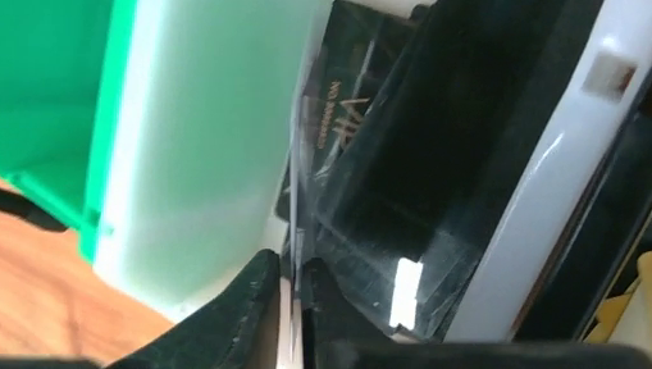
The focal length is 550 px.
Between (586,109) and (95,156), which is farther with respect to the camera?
(95,156)

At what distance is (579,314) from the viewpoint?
3.83 inches

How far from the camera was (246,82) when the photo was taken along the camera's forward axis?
0.18 m

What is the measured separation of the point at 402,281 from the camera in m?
0.19

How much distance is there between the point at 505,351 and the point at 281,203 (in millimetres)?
186

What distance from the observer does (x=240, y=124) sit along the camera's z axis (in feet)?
0.61

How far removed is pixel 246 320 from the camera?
9.6 cm

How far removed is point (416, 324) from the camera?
0.625 feet

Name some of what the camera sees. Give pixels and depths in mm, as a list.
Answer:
- thin black credit card [345,104]: 193 mm

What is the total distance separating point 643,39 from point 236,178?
139 millimetres

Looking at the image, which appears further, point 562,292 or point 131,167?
point 131,167

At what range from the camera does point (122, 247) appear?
169mm

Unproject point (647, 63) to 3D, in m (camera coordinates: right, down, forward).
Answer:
(0.050, -0.019, 0.087)

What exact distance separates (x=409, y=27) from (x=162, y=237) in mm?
106

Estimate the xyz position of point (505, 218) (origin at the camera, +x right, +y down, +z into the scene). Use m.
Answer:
(0.034, 0.006, 0.104)

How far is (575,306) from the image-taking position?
0.319 feet

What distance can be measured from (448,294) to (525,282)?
8.3 cm

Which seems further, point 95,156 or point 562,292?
point 95,156
